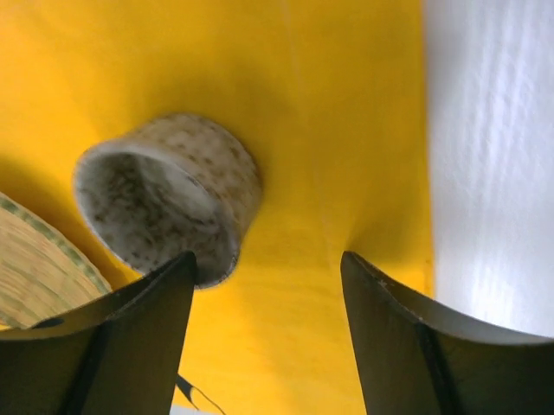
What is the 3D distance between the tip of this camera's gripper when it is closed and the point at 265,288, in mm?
47

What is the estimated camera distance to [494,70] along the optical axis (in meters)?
0.10

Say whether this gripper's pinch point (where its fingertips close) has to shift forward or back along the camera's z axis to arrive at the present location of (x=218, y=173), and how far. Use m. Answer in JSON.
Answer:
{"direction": "back", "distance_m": 0.030}

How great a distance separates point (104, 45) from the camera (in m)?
0.13

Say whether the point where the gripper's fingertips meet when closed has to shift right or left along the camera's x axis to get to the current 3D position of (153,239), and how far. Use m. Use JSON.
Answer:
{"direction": "left", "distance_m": 0.052}

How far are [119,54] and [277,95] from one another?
0.07 metres

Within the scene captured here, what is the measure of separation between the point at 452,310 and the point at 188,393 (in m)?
0.31

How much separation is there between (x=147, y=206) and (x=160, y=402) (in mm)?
81

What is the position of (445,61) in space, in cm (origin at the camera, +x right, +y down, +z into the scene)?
(5.1, -4.5, 10.1)

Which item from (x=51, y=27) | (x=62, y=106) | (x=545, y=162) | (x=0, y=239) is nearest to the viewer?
(x=545, y=162)

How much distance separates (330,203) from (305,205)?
1.1 cm

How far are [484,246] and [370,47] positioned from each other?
9.0cm

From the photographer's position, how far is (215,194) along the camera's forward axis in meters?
0.11

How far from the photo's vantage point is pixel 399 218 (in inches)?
5.38

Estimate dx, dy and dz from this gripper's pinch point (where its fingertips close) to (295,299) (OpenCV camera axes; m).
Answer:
(0.014, 0.029, 0.040)

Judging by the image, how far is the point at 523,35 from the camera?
0.09 meters

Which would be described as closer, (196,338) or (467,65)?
(467,65)

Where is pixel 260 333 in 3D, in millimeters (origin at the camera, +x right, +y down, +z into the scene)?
(-10, 80, 220)

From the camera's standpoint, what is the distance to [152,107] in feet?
0.46

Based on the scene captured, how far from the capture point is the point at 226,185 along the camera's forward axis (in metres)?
0.12

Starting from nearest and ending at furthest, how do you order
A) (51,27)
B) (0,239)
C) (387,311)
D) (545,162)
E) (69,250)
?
(387,311) → (545,162) → (51,27) → (69,250) → (0,239)

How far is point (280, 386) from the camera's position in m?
0.26

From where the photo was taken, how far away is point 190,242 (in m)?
0.15

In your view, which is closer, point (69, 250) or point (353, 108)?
point (353, 108)

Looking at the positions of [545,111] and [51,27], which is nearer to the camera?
[545,111]

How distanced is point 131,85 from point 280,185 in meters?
0.07

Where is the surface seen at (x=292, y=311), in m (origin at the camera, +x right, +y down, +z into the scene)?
(0.009, 0.059, 0.196)
